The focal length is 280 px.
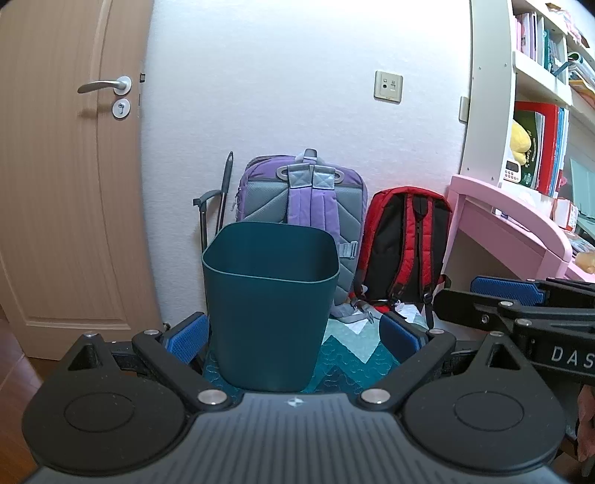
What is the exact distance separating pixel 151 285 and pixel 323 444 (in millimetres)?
906

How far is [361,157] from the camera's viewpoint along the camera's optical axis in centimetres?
77.1

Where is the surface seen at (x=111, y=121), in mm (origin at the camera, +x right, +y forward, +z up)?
(-491, 568, 336)

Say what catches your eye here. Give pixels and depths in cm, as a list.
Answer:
- purple backpack (303,197): 61.9 cm
- patterned mat (345,357): 63.6 cm
- dark teal bin (269,312): 41.7 cm

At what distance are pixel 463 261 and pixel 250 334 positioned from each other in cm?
86.0

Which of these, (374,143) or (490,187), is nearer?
(490,187)

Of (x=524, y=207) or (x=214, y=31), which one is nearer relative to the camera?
(x=524, y=207)

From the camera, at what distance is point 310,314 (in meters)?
0.424

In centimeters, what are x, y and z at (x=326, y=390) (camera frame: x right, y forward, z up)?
(6.6, 54.2, -30.5)

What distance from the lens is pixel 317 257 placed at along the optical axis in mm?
598

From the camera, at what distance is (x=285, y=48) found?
2.063ft

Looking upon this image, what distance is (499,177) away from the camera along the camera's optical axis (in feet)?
1.916

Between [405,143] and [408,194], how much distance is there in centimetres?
15.8

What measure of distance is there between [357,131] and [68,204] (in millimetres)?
883

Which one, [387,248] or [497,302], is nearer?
[497,302]

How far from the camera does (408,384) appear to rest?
0.200 feet

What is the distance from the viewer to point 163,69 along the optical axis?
24.39 inches

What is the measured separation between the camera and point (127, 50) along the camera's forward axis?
499 millimetres
